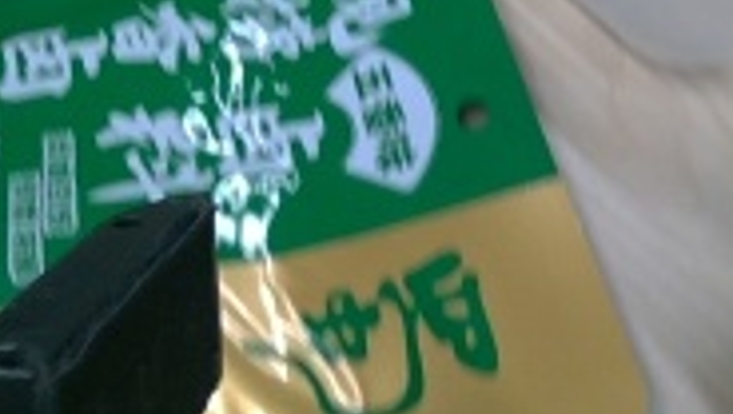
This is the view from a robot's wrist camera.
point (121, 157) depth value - 20.1 cm.
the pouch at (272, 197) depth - 19.6 cm.
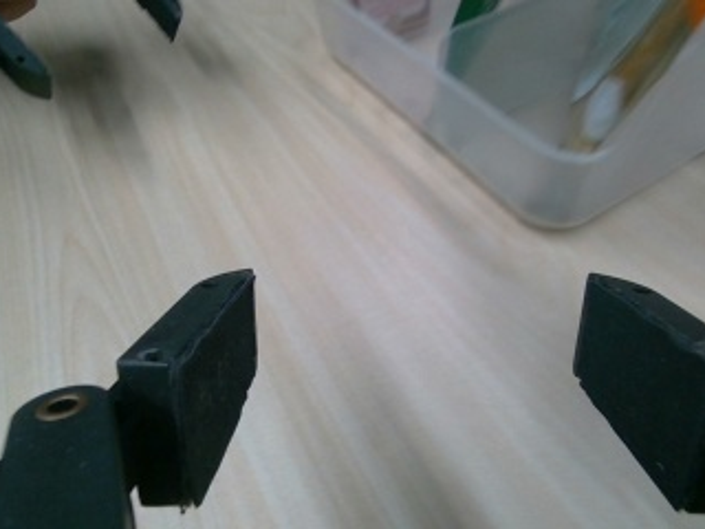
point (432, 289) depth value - 20.1 cm.
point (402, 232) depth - 22.2 cm.
